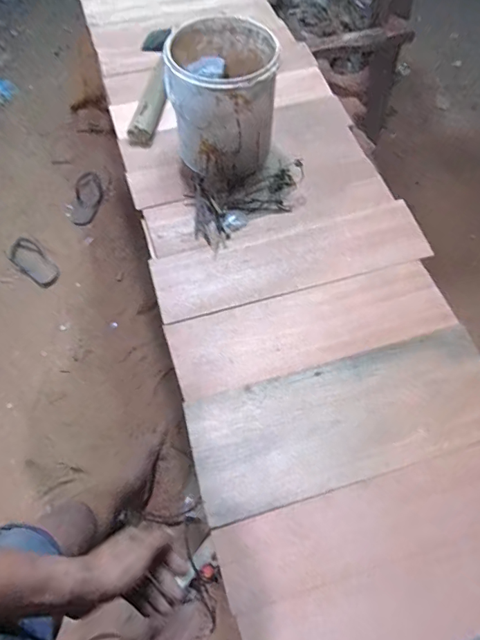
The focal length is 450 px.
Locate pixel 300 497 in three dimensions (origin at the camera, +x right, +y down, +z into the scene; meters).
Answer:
(0.078, 0.228, 0.572)

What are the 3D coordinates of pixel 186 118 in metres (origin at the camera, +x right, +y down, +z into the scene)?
(-0.091, -0.344, 0.760)

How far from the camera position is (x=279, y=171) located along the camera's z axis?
0.799 m

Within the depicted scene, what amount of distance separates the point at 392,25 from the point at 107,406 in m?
1.506

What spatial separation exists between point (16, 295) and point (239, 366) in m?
1.285

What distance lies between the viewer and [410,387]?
63.2 centimetres

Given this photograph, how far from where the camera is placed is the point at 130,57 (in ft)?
3.372

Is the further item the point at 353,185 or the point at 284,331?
the point at 353,185

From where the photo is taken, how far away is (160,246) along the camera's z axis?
29.94 inches

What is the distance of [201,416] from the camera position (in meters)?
0.623

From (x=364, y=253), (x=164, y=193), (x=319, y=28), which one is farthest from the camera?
(x=319, y=28)

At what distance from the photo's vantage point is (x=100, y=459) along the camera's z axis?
1358mm

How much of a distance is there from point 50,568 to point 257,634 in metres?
0.248

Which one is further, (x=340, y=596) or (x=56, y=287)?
(x=56, y=287)

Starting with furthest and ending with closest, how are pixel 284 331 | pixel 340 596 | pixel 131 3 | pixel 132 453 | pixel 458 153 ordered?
pixel 458 153 > pixel 132 453 > pixel 131 3 > pixel 284 331 > pixel 340 596

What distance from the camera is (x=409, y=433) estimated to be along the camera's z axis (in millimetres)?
603

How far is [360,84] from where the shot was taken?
164.4 centimetres

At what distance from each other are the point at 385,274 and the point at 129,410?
979 millimetres

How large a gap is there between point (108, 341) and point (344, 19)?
2.099m

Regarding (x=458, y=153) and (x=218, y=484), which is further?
(x=458, y=153)

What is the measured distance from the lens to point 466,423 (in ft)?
1.994

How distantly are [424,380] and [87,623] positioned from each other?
1129 millimetres

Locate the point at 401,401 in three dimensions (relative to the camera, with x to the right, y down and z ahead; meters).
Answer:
(0.226, 0.115, 0.623)
